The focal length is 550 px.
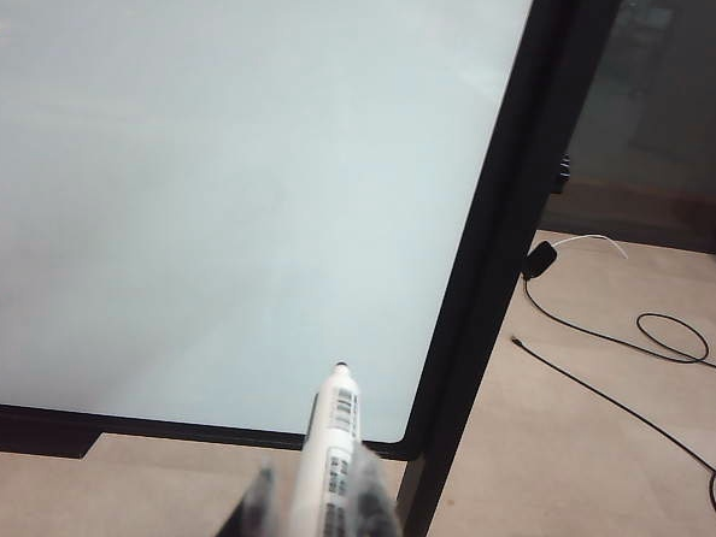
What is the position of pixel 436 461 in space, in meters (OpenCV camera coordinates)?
(0.058, 0.141, 0.400)

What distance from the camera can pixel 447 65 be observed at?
0.271m

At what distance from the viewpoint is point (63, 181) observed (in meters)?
0.298

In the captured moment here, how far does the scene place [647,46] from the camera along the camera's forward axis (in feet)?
6.878

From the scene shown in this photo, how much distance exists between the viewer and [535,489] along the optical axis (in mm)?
1229

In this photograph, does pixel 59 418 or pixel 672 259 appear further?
pixel 672 259

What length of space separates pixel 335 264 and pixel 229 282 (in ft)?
0.214

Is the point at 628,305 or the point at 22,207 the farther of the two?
the point at 628,305

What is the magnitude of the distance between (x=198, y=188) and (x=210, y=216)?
0.68 inches

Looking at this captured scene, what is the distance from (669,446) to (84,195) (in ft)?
5.170

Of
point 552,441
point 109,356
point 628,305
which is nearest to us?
point 109,356

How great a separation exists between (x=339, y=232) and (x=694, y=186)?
2584 mm

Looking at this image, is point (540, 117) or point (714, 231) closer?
point (540, 117)

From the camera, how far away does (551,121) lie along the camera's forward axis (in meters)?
0.271

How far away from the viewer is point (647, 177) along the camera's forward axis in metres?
2.377

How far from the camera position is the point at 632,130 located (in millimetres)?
2266

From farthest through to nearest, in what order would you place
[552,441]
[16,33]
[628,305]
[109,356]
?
[628,305] > [552,441] > [109,356] > [16,33]

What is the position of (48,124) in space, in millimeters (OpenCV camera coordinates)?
(-158, -74, 283)

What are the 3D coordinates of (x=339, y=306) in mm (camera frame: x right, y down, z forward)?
(-12, 24, 343)

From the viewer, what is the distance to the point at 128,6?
0.841 feet

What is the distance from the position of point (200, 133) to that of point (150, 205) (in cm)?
5.3

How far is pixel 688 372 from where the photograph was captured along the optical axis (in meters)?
1.750

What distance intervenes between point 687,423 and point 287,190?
5.358 ft
